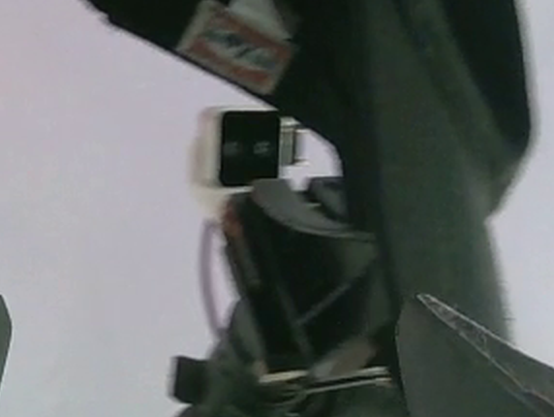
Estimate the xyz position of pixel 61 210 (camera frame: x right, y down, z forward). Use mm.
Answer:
(-249, 2, 848)

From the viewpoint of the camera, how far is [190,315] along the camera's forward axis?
34.06 inches

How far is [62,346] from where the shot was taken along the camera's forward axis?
0.853 meters

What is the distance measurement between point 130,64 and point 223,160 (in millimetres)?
501

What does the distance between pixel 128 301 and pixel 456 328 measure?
768 mm

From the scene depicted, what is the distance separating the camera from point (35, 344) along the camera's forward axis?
850 millimetres

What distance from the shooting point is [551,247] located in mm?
861

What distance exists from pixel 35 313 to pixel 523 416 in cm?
82.1

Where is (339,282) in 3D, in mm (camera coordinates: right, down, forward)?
(26, 31, 323)

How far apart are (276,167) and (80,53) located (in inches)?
20.34

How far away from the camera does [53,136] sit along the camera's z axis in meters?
0.845

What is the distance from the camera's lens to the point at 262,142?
400 millimetres

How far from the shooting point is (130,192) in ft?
2.808

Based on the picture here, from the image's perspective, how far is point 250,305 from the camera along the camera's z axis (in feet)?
1.130

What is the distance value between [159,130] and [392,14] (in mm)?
659

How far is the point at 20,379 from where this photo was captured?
84.9 cm

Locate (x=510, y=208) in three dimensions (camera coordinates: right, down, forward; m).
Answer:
(0.258, 0.000, 0.859)
